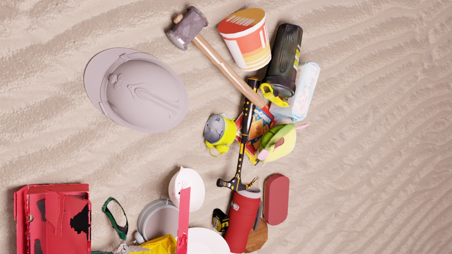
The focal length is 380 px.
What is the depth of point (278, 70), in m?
0.992
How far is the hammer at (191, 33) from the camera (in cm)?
96.0
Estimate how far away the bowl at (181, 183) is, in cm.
101.5
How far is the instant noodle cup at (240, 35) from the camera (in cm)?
97.7
